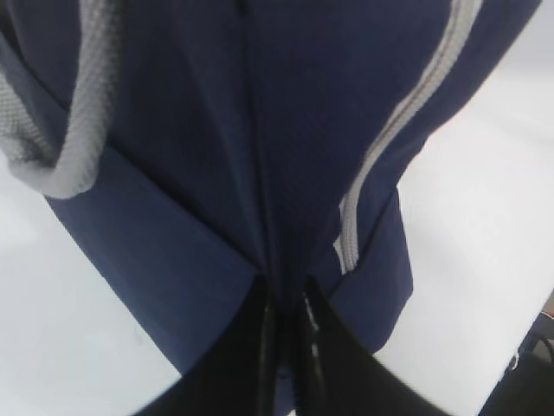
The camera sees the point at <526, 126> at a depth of 35.1 centimetres.
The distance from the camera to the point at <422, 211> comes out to 32.4 centimetres.
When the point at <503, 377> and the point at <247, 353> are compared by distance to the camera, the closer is the point at <247, 353>.
